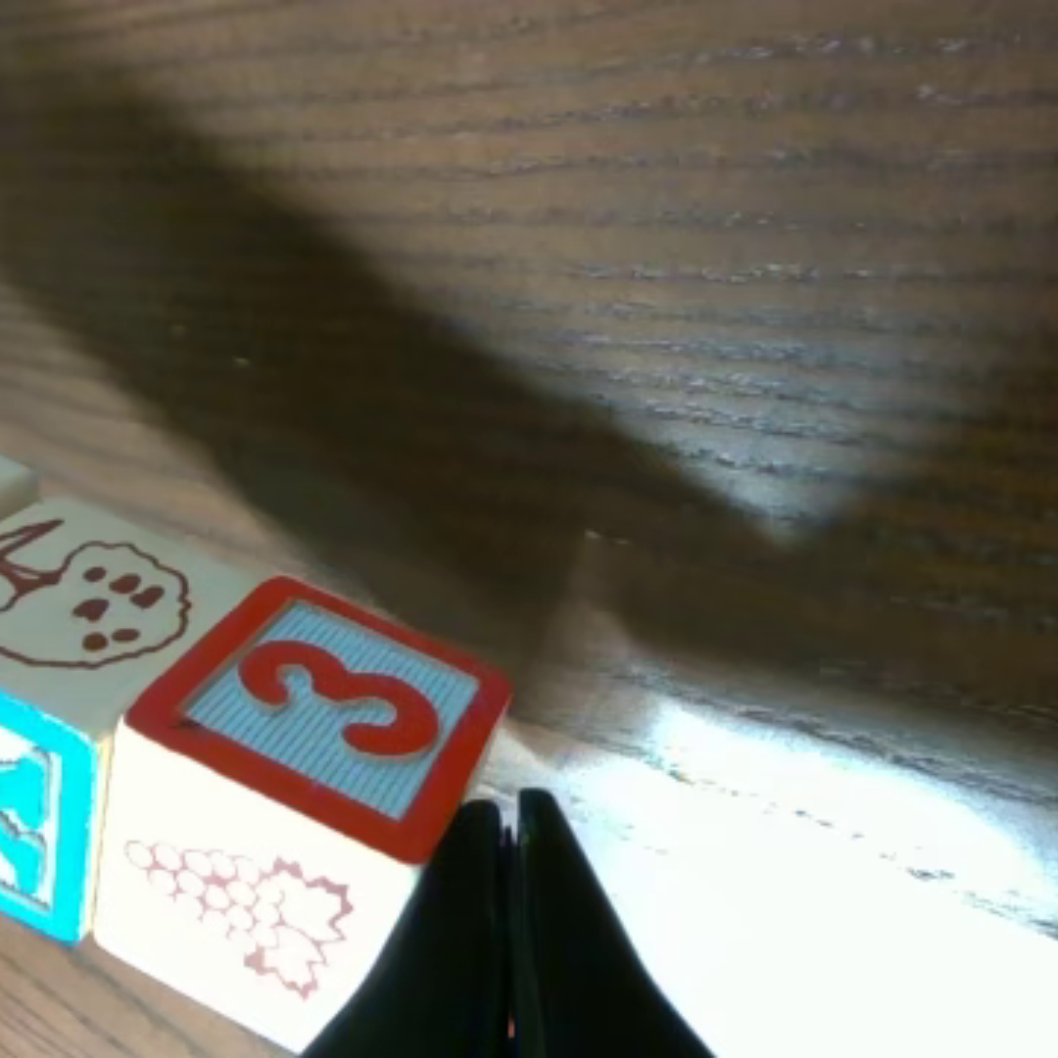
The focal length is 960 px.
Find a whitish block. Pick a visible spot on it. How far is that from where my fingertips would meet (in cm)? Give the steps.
Where the fingertips would meet: at (480, 875), depth ≈ 9.5 cm
Whitish block: at (298, 750), depth ≈ 9.1 cm
Ahead = object depth - fingertip depth = 9.1 - 9.5 = -0.4 cm
Right of the fingertips ≈ -1.7 cm
Down from the fingertips ≈ -1.3 cm
Total distance = sqrt(ahead^2 + right^2 + down^2) = sqrt((-0.4)^2 + (-1.7)^2 + (-1.3)^2) = 2.2 cm
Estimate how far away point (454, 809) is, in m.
0.089
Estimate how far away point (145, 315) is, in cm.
14.7
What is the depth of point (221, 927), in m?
0.094
